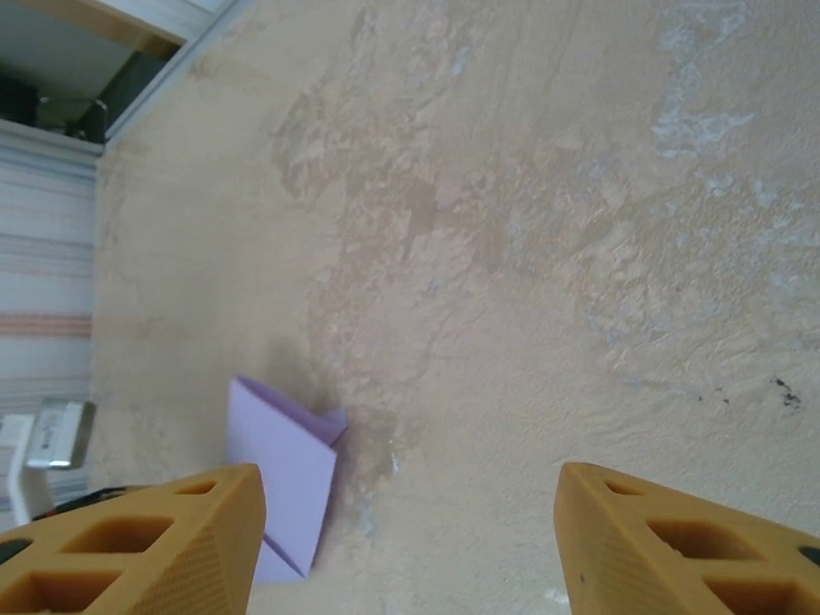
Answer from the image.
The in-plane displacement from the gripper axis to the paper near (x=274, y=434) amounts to 84 mm to the left and 139 mm down.
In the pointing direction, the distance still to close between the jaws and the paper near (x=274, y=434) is 172 mm.
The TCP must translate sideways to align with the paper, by 84 mm to the left.
